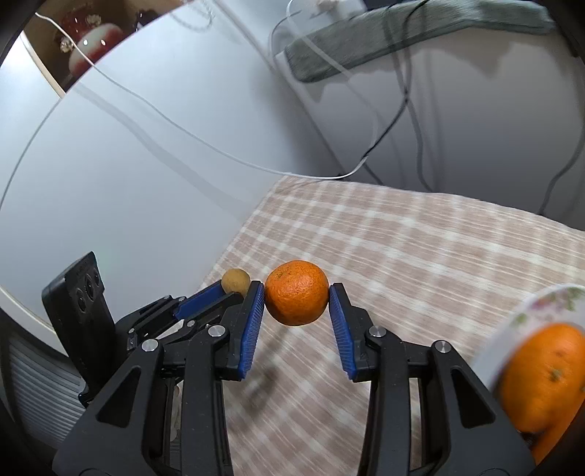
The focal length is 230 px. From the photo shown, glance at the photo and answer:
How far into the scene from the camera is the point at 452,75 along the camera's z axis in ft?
0.603

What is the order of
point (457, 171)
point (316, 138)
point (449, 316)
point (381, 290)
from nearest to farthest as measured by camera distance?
point (449, 316) → point (381, 290) → point (457, 171) → point (316, 138)

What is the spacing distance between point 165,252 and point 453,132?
48.5 cm

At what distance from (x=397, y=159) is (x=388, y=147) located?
0.031m

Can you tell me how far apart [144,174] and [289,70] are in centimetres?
30.4

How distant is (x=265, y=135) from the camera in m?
0.382

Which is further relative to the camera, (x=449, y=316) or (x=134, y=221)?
(x=134, y=221)

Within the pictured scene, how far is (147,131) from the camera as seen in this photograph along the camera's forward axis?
0.820ft

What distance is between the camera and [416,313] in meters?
0.161

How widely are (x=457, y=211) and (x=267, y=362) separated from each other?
25.2 cm

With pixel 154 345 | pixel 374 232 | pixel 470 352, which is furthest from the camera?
pixel 374 232

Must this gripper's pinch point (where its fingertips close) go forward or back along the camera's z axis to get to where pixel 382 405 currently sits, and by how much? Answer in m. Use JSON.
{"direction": "back", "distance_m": 0.087}

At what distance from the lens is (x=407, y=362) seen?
0.057m

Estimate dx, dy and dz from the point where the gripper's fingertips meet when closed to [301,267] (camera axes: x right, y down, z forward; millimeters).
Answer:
(3, -18, -12)

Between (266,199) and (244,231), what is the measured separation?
68mm

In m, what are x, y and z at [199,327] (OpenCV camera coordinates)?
(-0.072, 0.072, 0.147)

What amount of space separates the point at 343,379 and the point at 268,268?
171 millimetres

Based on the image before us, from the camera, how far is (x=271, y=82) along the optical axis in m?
0.359

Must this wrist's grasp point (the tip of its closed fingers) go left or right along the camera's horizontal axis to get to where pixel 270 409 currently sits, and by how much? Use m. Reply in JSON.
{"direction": "left", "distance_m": 0.025}

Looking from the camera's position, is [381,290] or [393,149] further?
[393,149]

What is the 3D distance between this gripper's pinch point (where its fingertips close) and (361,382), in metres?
0.107

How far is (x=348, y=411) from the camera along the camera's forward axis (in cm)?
13.8

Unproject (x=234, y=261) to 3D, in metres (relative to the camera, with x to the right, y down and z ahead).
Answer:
(-0.093, 0.047, 0.339)

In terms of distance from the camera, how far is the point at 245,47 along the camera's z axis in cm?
30.2

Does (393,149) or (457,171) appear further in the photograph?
(393,149)

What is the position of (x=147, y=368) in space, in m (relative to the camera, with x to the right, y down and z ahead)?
(-0.046, 0.043, 0.049)

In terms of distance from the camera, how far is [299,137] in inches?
17.15
